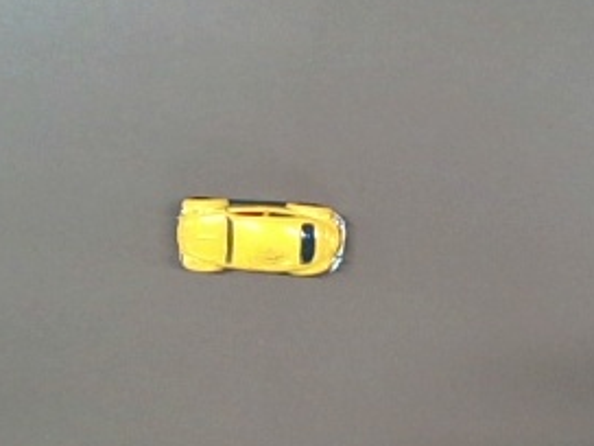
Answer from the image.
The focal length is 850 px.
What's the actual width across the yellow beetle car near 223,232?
~1.8 inches
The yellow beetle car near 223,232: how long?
~4.2 inches
